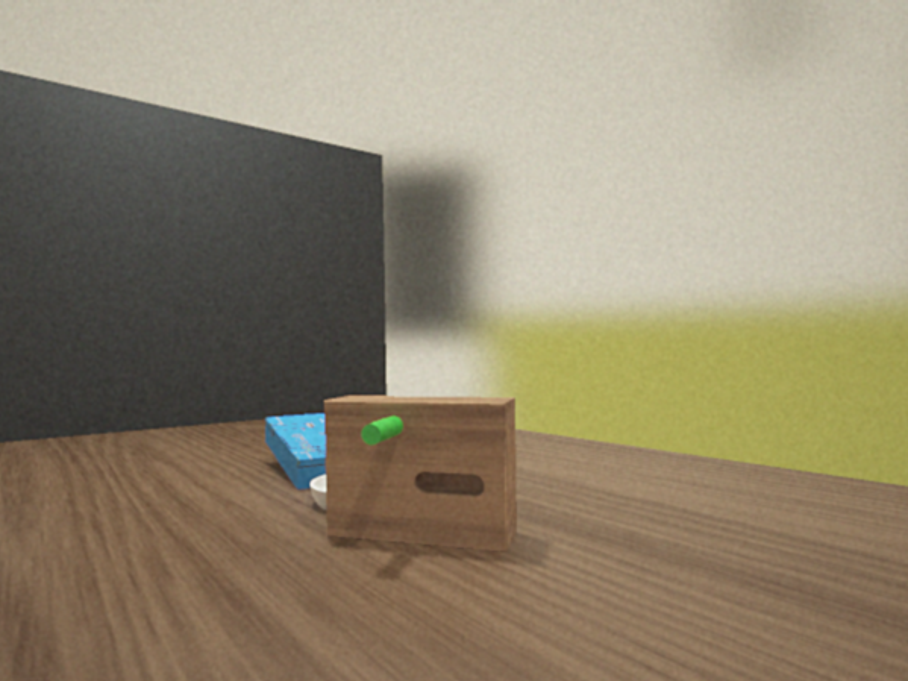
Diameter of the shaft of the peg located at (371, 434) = 0.011 meters
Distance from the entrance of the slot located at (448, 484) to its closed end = 0.016 meters
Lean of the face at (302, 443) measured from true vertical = 81°
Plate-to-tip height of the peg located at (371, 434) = 0.032 meters
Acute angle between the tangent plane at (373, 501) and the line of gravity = 0°
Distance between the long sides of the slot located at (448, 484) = 0.013 meters
